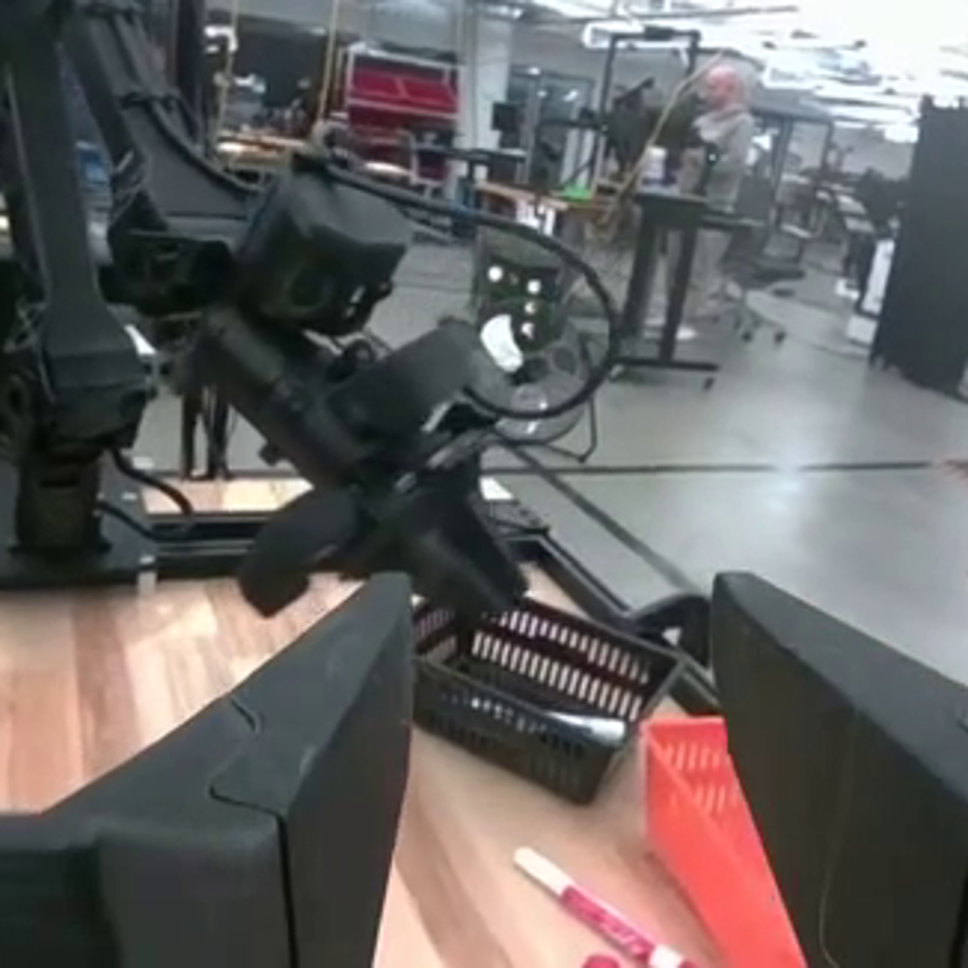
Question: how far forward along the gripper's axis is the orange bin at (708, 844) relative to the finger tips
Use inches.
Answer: 9.5 in

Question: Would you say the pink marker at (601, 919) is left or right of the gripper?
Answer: Right

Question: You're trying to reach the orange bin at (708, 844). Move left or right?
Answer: Right

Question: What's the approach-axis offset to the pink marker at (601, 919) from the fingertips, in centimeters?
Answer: 23.2 cm

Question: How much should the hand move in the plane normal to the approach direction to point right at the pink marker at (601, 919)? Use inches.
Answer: Right by 1.9 in, down by 11.8 in

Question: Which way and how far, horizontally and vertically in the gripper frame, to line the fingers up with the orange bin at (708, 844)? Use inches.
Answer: Right by 3.7 in, down by 10.4 in

